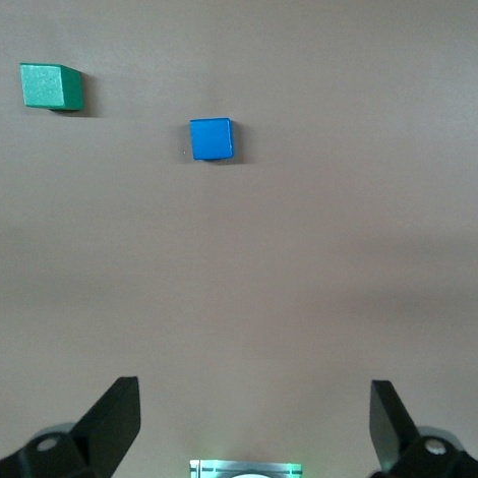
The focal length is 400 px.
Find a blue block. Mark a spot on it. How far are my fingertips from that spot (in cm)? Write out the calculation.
Where the fingertips would meet: pixel (259, 389), depth: about 16.4 cm
Blue block: pixel (212, 134), depth: about 49.1 cm
Forward = object depth - fingertip depth = 49.1 - 16.4 = 32.7 cm
Right of the fingertips: about -8.1 cm
Down from the fingertips: about -19.8 cm
Straight-line distance = sqrt(forward^2 + right^2 + down^2) = sqrt(32.7^2 + (-8.1)^2 + (-19.8)^2) = 39.1 cm
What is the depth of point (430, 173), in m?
0.563
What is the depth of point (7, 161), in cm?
54.0
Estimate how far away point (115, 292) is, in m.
0.594
